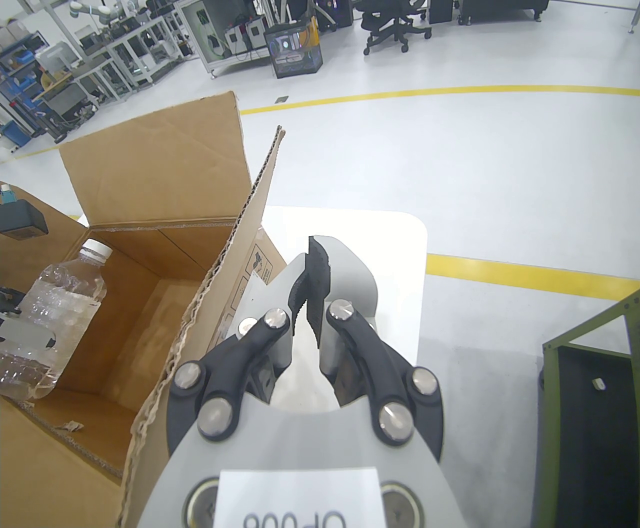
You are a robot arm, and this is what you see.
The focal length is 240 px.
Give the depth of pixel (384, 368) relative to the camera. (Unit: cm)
6.9
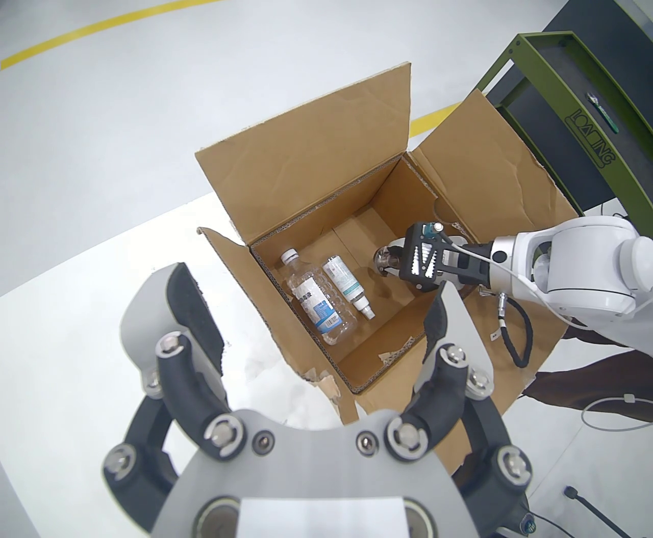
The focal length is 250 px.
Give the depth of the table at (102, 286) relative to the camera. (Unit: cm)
41.0
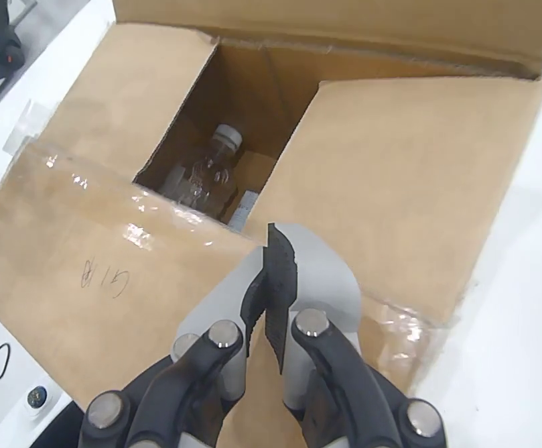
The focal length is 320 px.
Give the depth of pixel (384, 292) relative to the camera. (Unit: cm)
13.3
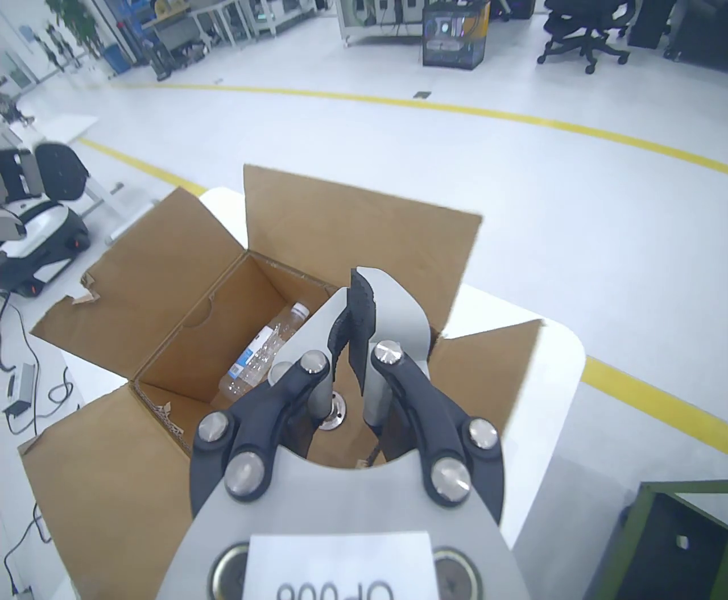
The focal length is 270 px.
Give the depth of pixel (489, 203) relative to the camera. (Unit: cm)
133.9
